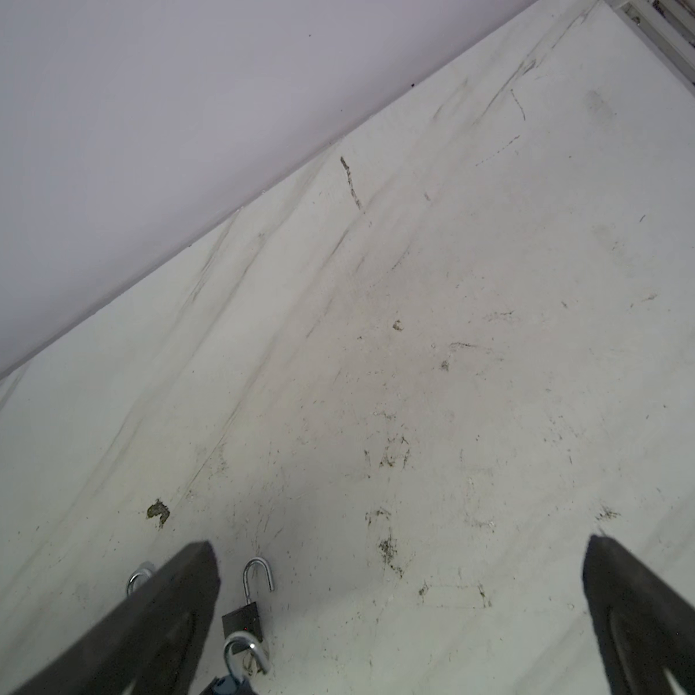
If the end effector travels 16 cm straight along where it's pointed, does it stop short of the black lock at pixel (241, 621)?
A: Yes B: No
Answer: B
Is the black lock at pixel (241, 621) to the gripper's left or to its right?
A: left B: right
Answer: A
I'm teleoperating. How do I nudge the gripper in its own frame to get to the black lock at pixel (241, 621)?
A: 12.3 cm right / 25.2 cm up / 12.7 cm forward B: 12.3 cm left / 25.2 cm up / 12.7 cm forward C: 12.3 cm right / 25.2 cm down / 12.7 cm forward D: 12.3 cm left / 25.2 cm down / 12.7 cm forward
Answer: D
